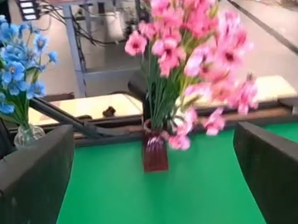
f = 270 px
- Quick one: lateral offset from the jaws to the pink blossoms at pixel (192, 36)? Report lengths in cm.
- Right: 7.1 cm.
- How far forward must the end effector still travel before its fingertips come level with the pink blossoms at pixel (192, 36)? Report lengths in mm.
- 232 mm.
